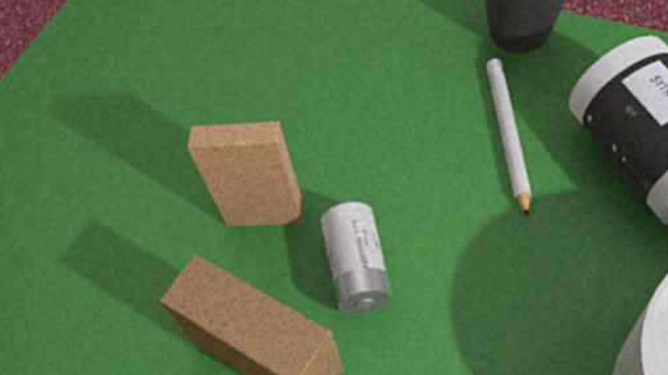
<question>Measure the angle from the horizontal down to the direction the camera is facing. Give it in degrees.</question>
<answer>57°.</answer>
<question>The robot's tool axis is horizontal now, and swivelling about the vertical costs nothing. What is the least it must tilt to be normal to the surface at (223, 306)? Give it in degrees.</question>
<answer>90°.</answer>
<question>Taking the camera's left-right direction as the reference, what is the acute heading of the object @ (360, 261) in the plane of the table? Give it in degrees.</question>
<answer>80°.</answer>
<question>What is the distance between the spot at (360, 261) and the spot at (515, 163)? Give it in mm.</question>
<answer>128 millimeters.</answer>
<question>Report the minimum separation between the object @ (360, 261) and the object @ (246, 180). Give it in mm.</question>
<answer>17 millimeters.</answer>
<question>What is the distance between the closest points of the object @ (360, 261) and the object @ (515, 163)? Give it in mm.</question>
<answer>91 millimeters.</answer>
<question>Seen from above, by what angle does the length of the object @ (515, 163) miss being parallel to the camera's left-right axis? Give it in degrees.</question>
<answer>87°.</answer>
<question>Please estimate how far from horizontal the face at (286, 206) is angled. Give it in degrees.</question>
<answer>90°.</answer>
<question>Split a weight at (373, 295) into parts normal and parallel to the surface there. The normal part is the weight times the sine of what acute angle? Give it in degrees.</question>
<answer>4°.</answer>
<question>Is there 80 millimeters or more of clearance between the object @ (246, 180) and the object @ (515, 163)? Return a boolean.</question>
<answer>True</answer>
